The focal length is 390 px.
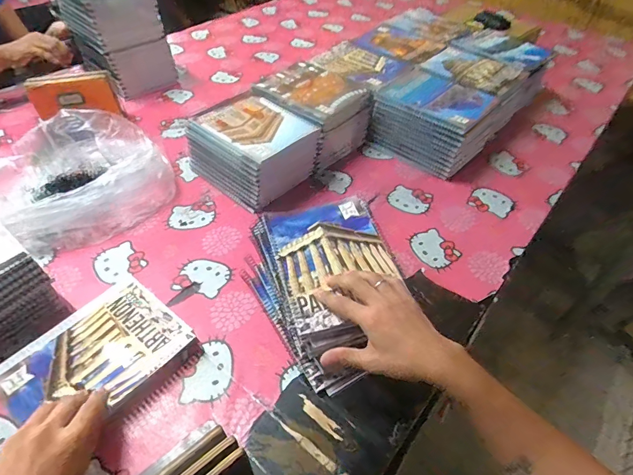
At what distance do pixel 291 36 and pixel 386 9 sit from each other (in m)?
0.477

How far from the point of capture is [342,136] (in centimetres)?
83.6

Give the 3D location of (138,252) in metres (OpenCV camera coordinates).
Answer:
(-0.293, 0.025, 0.644)

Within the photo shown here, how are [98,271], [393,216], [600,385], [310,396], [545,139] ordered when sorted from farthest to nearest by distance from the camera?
[600,385] → [545,139] → [393,216] → [98,271] → [310,396]

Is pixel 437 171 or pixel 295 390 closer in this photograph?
pixel 295 390

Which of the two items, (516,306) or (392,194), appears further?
(516,306)

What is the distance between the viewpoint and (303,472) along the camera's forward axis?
0.434 m

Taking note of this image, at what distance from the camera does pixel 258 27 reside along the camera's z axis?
134.5cm

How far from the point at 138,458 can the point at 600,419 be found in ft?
5.493

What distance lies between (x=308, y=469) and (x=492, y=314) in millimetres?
1603

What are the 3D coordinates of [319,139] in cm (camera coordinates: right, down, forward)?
(0.6, -18.6, 73.8)

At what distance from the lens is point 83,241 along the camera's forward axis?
657 mm

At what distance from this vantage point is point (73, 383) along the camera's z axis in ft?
1.550

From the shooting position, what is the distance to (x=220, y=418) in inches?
18.46

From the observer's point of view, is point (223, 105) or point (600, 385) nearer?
point (223, 105)

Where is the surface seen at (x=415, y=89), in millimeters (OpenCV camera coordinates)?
(204, -305, 804)

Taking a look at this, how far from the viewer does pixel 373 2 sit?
1536 mm

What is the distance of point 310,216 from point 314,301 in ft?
0.483

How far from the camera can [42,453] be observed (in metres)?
0.361

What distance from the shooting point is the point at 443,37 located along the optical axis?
3.306 ft

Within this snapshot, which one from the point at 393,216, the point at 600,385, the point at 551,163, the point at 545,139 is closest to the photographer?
the point at 393,216

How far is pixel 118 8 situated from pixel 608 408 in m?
1.999

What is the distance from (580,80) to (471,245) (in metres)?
0.882
